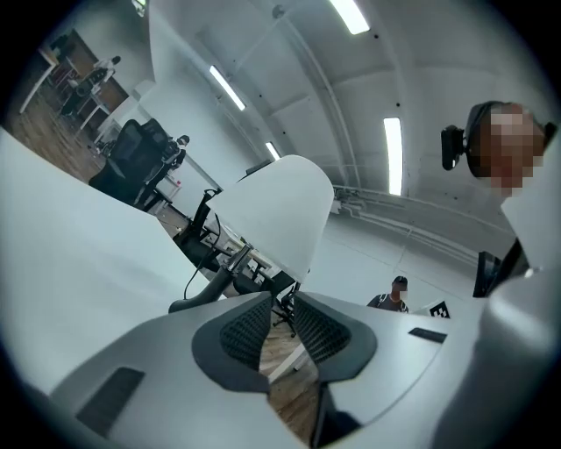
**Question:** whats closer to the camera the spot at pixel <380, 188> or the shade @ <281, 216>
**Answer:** the shade @ <281, 216>

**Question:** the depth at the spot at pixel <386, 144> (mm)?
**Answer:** 1810 mm

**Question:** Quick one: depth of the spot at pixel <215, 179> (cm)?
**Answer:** 342.1 cm

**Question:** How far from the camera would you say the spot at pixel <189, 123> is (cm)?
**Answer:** 249.7 cm

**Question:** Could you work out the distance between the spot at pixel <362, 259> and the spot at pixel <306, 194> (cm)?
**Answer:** 307.7 cm

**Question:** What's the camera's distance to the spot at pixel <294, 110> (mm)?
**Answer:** 2283 mm

